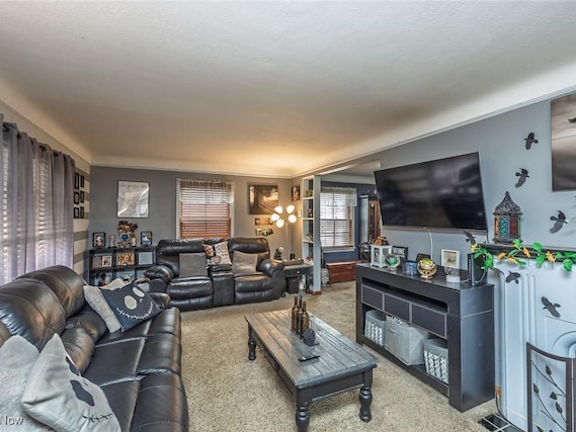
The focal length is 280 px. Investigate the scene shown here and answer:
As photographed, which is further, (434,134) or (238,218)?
(238,218)

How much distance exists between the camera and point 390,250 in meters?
3.18

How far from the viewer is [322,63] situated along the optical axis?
1.93 meters

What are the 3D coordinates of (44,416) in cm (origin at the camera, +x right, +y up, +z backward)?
(-76, -63, -89)

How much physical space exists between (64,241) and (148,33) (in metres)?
2.94

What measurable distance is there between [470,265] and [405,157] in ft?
4.95

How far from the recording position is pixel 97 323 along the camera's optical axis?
7.43ft

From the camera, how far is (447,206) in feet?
8.70

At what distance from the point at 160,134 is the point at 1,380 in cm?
313

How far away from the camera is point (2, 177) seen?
209 centimetres

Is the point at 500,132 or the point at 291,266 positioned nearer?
the point at 500,132

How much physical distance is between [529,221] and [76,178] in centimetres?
543

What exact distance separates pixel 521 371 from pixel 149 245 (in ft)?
17.3

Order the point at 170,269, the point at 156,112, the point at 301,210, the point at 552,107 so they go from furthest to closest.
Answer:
the point at 301,210, the point at 170,269, the point at 156,112, the point at 552,107

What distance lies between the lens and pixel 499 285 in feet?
7.34

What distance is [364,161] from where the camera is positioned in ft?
13.3

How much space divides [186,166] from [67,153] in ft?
6.51

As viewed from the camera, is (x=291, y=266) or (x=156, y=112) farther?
(x=291, y=266)

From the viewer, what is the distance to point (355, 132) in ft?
11.5

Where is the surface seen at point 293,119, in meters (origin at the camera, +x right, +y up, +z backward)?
(0.06, 1.05, -3.10)

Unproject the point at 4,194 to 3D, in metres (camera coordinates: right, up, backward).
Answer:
(-2.13, 0.16, -2.16)

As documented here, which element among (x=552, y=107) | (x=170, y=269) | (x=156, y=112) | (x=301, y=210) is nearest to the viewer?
(x=552, y=107)

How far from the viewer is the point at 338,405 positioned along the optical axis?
2.08 metres
